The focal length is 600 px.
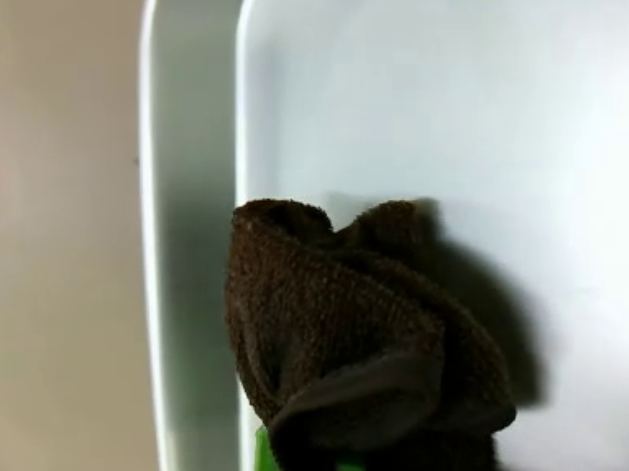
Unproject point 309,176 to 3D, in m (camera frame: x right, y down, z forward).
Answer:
(-0.001, -0.016, 0.157)

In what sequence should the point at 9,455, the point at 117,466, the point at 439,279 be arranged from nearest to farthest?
the point at 439,279, the point at 117,466, the point at 9,455

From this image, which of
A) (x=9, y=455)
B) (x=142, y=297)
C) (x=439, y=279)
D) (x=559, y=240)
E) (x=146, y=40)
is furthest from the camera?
(x=9, y=455)

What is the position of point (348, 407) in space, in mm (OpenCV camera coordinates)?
(7, 33, 111)

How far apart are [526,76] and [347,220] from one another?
0.058 meters

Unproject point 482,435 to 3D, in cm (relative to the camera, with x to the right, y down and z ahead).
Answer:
(3.6, 4.2, 12.0)

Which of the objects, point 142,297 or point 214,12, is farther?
point 142,297

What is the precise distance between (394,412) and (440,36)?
3.17 inches

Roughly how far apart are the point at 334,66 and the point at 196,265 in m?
0.072

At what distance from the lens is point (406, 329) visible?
111 millimetres

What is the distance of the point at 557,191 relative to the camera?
0.112 m

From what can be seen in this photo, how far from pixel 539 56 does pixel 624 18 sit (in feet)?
0.064

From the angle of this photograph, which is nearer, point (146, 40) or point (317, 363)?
point (317, 363)

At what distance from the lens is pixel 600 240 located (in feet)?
0.351

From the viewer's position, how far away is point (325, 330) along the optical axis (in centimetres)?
11.6

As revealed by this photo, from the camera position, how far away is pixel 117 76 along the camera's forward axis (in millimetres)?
223

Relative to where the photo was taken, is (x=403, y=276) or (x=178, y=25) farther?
(x=178, y=25)

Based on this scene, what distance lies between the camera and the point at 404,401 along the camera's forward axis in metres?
0.110

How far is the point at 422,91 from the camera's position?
0.131 m

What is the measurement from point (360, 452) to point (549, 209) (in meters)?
0.062

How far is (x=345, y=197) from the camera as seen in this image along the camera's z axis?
15.0 centimetres

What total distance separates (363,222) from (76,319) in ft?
0.644

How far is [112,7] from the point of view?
0.221m
